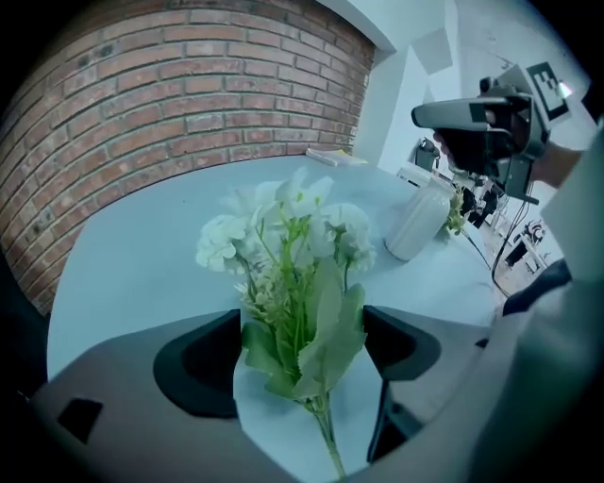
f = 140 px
<question>Relative to the camera, is point (258, 173) nearer than the vase at pixel (420, 219)? Write 1 for yes and 0 for no.</question>
<answer>0</answer>
<question>I need the actual distance from point (264, 123) to the vase at pixel (420, 219), not the on-screen one.</question>
<answer>Approximately 0.559 meters.</answer>
<question>I want to know how far point (263, 172) is from the camera.</question>
<answer>Approximately 0.395 meters.</answer>
